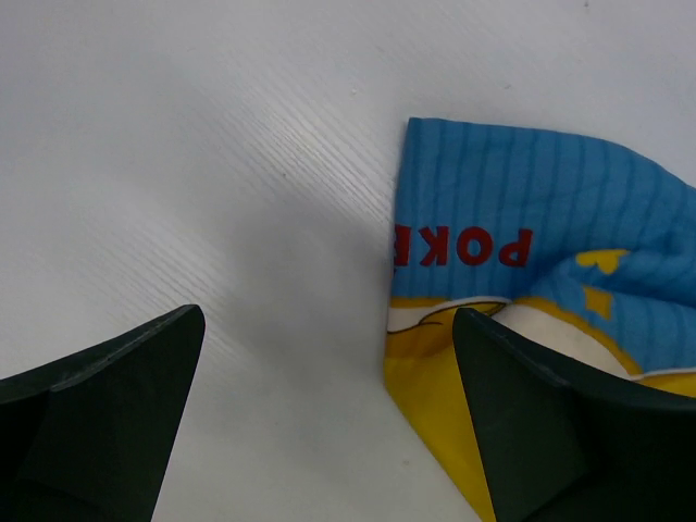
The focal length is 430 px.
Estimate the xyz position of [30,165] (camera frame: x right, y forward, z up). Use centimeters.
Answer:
(-14.6, 19.6, 4.8)

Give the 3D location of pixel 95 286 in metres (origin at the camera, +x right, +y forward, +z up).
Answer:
(-0.121, 0.206, -0.009)

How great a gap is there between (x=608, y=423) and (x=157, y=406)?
10.4cm

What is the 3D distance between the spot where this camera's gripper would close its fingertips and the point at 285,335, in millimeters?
76

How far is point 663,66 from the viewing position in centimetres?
22.2

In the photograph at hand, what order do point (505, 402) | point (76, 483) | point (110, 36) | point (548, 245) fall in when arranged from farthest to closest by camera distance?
point (548, 245)
point (110, 36)
point (505, 402)
point (76, 483)

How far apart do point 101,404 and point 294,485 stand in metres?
0.170

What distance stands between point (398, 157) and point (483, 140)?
0.044 m

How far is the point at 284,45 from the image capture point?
20.0 centimetres

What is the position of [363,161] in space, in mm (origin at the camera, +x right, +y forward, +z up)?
(10, 211, 53)

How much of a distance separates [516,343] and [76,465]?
0.327 feet

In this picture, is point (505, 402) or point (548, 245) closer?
point (505, 402)

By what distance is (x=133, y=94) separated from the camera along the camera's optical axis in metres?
0.197

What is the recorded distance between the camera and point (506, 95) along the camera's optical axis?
0.215 metres

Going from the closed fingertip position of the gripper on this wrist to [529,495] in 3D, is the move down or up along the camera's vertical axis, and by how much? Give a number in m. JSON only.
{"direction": "down", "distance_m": 0.032}

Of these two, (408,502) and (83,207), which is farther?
(408,502)

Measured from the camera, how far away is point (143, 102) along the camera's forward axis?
197 millimetres

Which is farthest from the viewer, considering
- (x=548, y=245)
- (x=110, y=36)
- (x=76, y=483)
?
(x=548, y=245)

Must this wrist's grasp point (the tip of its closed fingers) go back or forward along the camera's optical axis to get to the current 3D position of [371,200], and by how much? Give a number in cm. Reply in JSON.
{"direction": "forward", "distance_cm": 6.5}

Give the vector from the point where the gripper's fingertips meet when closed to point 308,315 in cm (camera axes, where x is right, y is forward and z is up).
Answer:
(-1.2, 6.9, -0.7)

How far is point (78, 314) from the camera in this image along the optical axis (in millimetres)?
207

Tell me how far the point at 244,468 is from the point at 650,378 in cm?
21.0

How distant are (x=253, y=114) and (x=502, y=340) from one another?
15.7 centimetres

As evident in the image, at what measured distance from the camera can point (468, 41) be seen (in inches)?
8.24

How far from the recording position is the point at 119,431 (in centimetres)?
9.5

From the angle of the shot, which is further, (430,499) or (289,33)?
(430,499)

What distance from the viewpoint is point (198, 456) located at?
0.730 ft
